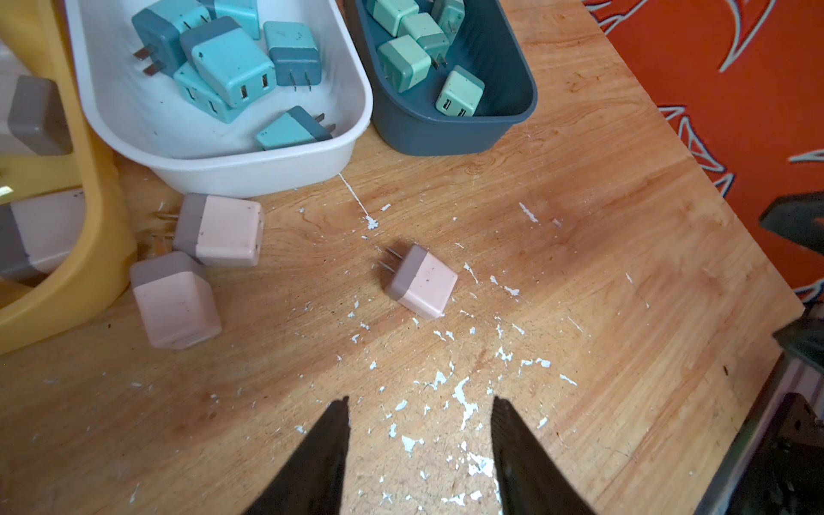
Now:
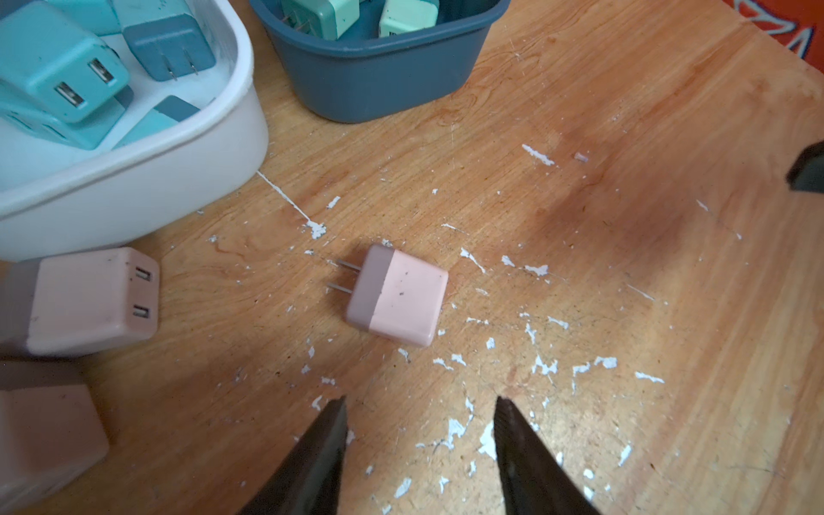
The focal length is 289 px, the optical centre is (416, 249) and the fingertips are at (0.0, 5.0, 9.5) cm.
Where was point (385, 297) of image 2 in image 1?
[417, 279]
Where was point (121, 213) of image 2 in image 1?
[263, 180]
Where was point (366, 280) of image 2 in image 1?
[406, 265]
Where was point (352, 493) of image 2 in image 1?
[369, 400]
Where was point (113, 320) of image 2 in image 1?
[248, 247]
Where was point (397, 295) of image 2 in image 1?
[424, 281]
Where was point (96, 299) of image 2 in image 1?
[239, 231]
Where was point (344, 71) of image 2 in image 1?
[415, 125]
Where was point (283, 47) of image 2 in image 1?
[382, 98]
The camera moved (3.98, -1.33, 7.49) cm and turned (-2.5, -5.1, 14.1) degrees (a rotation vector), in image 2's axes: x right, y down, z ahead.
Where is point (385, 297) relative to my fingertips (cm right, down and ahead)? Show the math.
In image 1: (417, 279)
Lens distortion: small
With the camera's turn undone = (417, 279) rotated by (2.5, 5.1, -14.1) degrees = (448, 262)
Disparity in x = 448 - 385 = 63 px
Pixels from centre = 448 - 416 = 32 px
Depth = (focal length · move right - pixels from centre · move ahead) / disparity = (289 · 3.98 - 32 · 7.49) / 63 = (1150.22 - 239.68) / 63 = 910.54 / 63 = 14.5 cm
Right of the camera ≈ -1.5 cm
Down from the camera ≈ 2.2 cm
Offset = (right, down, depth) - fingertips = (-1.5, 2.2, 14.5) - (0.0, 5.0, 9.5) = (-1.5, -2.8, 5.0) cm
Would the fingertips close on that exact spot? no
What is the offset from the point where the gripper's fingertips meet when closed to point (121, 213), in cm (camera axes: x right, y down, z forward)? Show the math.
In image 1: (263, 180)
Lens distortion: small
With the camera's turn undone = (263, 180) rotated by (2.5, 5.1, -14.1) degrees = (280, 205)
Disparity in x = 280 - 121 = 159 px
Pixels from centre = 280 - 416 = -136 px
Depth = (focal length · move right - pixels from centre · move ahead) / disparity = (289 · 3.98 - (-136) · 7.49) / 159 = (1150.22 - (-1018.64)) / 159 = 2168.86 / 159 = 13.6 cm
Right of the camera = (x - centre x) · depth / focal length = (121 - 416) · 13.6 / 289 = -13.9 cm
Down from the camera = (y - centre y) · depth / focal length = (213 - 249) · 13.6 / 289 = -1.7 cm
Offset = (right, down, depth) - fingertips = (-13.9, -1.7, 13.6) - (0.0, 5.0, 9.5) = (-13.9, -6.7, 4.1) cm
Would the fingertips close on that exact spot? no
